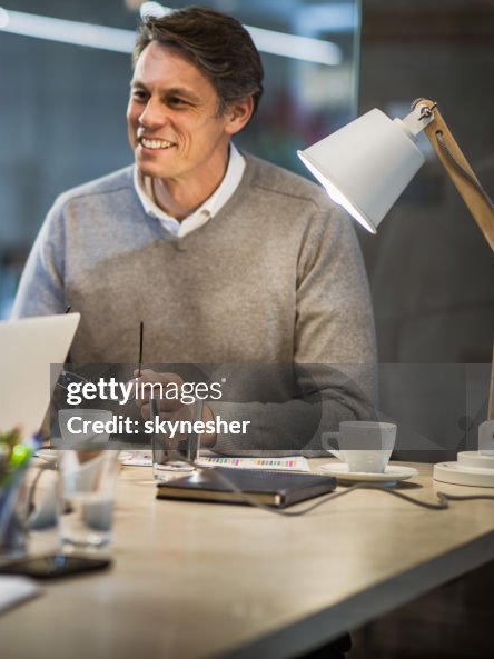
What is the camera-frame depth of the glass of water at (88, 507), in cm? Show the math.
Opposite edges: (100, 450), (97, 552)
Actual size across the view ~ 10.9 cm
Size in the image = sqrt((100 - 97)**2 + (552 - 450)**2) = 102 px
Focal length ~ 2430 px
Distance = focal length * actual size / size in the image = 2430 * 10.9 / 102 = 259.7 cm
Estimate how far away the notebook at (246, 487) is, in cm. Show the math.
Opposite edges: (164, 481), (330, 492)
Actual size across the view ~ 19.9 cm
Size in the image = sqrt((330 - 164)**2 + (492 - 481)**2) = 166 px
Distance = focal length * actual size / size in the image = 2430 * 19.9 / 166 = 291.3 cm
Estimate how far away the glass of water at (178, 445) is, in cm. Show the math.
Opposite edges: (156, 400), (156, 481)
Actual size across the view ~ 10.5 cm
Size in the image = 481 - 400 = 81 px
Distance = focal length * actual size / size in the image = 2430 * 10.5 / 81 = 315.0 cm
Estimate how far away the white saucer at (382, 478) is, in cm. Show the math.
Opposite edges: (313, 471), (418, 474)
Actual size across the view ~ 13.4 cm
Size in the image = sqrt((418 - 313)**2 + (474 - 471)**2) = 105 px
Distance = focal length * actual size / size in the image = 2430 * 13.4 / 105 = 310.1 cm
